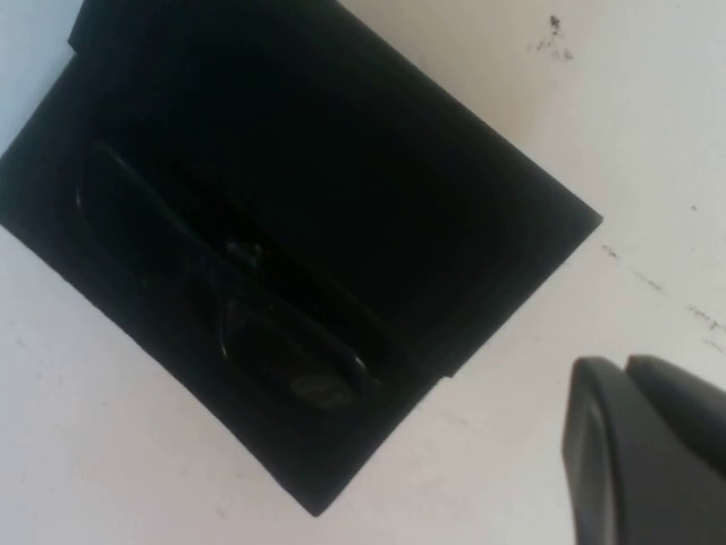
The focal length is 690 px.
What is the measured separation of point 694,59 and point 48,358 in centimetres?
27.2

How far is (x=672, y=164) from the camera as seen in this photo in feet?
0.775

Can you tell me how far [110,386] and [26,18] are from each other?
0.528 ft

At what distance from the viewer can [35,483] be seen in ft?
0.966

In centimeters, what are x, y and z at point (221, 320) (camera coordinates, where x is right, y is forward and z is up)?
(-4.8, 23.9, -1.2)

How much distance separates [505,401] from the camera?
0.253 metres

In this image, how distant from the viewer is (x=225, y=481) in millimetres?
277

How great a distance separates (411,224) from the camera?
0.218 meters

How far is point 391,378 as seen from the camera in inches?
8.88

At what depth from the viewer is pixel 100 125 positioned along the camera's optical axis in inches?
9.55

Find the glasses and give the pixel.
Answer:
(227, 307)

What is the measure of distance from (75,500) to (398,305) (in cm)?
17.0

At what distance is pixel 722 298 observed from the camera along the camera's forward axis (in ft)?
0.769

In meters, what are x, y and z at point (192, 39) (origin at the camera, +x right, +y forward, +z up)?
(-0.055, 0.226, 0.081)

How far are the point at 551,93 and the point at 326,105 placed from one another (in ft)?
0.271
